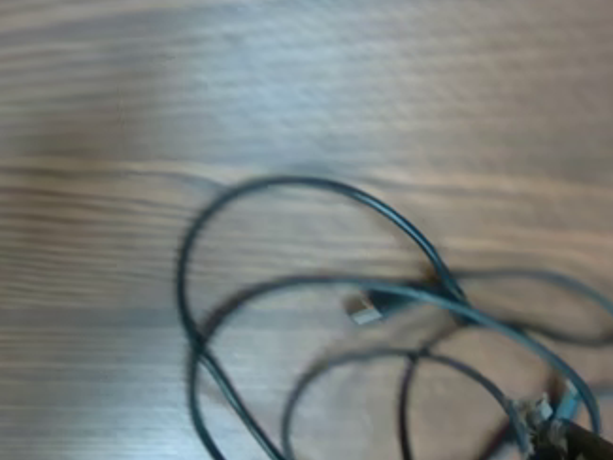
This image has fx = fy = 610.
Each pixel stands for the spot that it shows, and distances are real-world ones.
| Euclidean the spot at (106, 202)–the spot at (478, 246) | 18.8cm |
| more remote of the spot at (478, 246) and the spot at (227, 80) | the spot at (478, 246) |
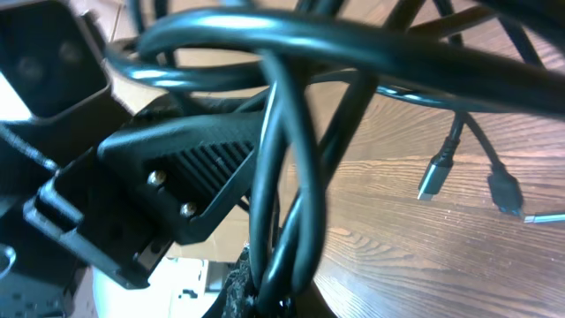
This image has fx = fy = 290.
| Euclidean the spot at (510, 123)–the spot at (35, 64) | 45.6cm |
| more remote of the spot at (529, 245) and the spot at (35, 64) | the spot at (529, 245) |
